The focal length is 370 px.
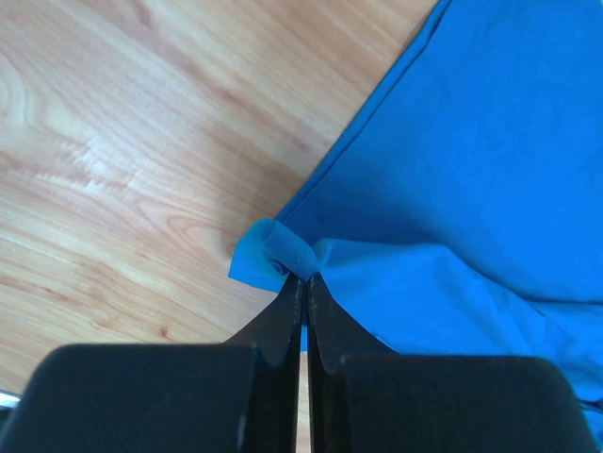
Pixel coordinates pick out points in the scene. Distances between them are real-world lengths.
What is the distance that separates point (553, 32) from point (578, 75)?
1.57 inches

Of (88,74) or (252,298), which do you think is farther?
(252,298)

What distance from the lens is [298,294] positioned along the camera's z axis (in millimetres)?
115

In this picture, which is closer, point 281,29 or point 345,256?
point 281,29

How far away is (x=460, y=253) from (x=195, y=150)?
21.6 cm

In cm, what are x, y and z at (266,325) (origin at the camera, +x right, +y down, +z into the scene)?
(-1.0, 2.3, 8.9)

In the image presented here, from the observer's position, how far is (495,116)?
0.258 meters

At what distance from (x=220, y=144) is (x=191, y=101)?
0.029 metres

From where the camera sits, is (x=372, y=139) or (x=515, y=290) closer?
(x=372, y=139)

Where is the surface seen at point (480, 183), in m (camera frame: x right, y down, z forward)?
(0.129, -0.034, 0.275)

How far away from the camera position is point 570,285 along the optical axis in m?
0.337

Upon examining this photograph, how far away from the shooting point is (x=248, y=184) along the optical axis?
9.26 inches

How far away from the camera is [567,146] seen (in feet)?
0.923

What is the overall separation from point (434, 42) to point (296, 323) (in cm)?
21.2

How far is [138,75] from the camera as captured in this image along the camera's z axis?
198 mm

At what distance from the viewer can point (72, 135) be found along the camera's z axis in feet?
0.661

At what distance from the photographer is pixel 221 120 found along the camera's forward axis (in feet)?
0.713

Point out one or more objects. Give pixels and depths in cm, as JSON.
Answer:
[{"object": "blue cloth", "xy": [471, 170], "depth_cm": 27.0}]
